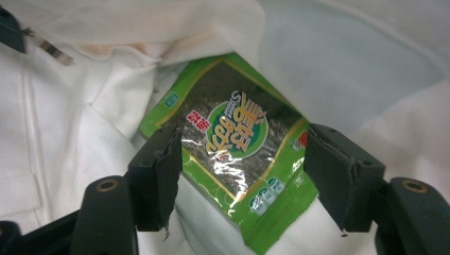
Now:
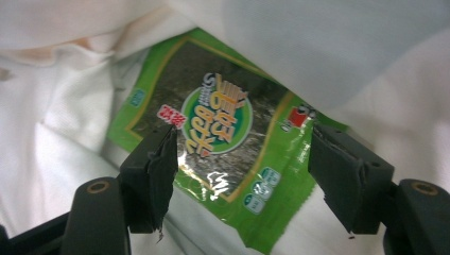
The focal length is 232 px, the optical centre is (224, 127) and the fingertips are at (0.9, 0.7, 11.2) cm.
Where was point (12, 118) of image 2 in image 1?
[66, 97]
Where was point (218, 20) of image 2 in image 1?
[254, 49]
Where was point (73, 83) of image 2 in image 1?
[125, 78]
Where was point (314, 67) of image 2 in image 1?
[327, 100]
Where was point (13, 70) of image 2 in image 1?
[75, 59]
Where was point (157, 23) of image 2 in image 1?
[201, 43]
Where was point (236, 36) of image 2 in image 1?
[266, 64]
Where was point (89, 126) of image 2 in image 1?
[126, 116]
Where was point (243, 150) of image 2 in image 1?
[256, 159]
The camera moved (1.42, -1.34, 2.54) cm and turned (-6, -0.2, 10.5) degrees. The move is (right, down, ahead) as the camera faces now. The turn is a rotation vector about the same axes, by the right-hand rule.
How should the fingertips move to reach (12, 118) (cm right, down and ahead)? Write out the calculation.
In image 1: (66, 97)
Lens distortion: small
Corrected for the turn = (66, 97) rotated by (6, 0.2, -10.5) degrees = (60, 102)
Disparity in x = 60 − 12 = 48 px
Pixels from centre = 60 − 224 = -164 px
Depth = (focal length × move right − pixels from centre × move ahead) / disparity = (232 × 1.42 − (-164) × 2.54) / 48 = (329.44 − (-416.56)) / 48 = 746 / 48 = 15.5 cm
Right of the camera ≈ -14.4 cm
Down from the camera ≈ -0.6 cm
From the fingertips = (right, down, depth) − fingertips = (-14.4, -0.6, 15.5) − (0.9, 0.7, 11.2) = (-15.3, -1.3, 4.3) cm
Between the fingers? no
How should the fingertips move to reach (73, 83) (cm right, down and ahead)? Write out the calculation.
In image 1: (125, 78)
Lens distortion: small
Corrected for the turn = (125, 78) rotated by (6, 0.2, -10.5) degrees = (114, 72)
Disparity in x = 114 − 73 = 41 px
Pixels from centre = 114 − 224 = -110 px
Depth = (focal length × move right − pixels from centre × move ahead) / disparity = (232 × 1.42 − (-110) × 2.54) / 41 = (329.44 − (-279.4)) / 41 = 608.84 / 41 = 14.8 cm
Right of the camera = (x − centre x) × depth / focal length = (73 − 224) × 14.8 / 232 = -9.6 cm
Down from the camera = (y − centre y) × depth / focal length = (83 − 127) × 14.8 / 232 = -2.8 cm
From the fingertips = (right, down, depth) − fingertips = (-9.6, -2.8, 14.8) − (0.9, 0.7, 11.2) = (-10.5, -3.5, 3.6) cm
Between the fingers? no
